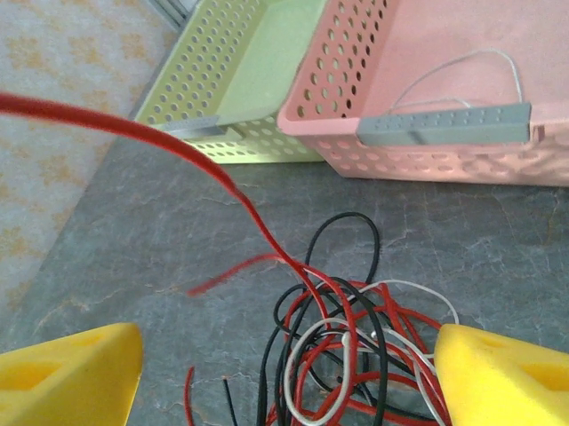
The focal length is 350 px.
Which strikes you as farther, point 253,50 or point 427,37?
point 253,50

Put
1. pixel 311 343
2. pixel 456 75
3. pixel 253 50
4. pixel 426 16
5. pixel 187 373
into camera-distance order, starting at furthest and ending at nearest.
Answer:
pixel 253 50 > pixel 426 16 > pixel 187 373 > pixel 456 75 > pixel 311 343

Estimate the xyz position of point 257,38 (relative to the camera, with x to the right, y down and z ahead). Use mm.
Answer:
(-41, -232, 467)

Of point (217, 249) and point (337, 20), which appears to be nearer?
point (337, 20)

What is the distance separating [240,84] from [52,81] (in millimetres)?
379

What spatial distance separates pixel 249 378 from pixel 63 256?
0.400 m

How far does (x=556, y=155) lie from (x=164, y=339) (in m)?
0.324

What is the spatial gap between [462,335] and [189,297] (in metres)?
0.283

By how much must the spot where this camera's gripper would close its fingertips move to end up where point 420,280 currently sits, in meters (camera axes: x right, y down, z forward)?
(0.084, 0.010, 0.126)

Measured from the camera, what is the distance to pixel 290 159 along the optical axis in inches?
12.55

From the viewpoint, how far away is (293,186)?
31.6cm

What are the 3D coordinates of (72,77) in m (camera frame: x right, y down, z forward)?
(-0.382, -0.235, 0.609)

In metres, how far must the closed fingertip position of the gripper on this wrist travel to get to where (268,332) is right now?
0.180

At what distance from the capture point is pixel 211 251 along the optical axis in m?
0.338

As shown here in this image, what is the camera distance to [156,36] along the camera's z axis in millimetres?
717

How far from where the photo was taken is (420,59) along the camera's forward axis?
29.4 centimetres

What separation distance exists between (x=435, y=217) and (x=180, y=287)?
0.242m

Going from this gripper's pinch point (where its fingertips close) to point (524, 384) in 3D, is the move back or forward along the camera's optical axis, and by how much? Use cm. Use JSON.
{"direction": "back", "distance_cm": 3.2}

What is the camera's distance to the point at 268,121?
0.855 feet

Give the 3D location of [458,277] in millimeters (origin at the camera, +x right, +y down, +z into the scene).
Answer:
(103, 41, 208)

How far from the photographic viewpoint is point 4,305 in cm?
57.1

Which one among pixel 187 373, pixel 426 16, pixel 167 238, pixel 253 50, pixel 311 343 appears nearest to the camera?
pixel 311 343

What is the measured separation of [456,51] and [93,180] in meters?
0.548

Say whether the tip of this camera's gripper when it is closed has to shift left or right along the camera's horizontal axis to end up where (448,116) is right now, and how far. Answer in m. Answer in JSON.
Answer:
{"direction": "right", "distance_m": 0.074}

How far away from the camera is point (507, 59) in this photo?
0.817 ft

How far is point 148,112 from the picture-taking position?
371mm

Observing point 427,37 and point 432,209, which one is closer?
point 432,209
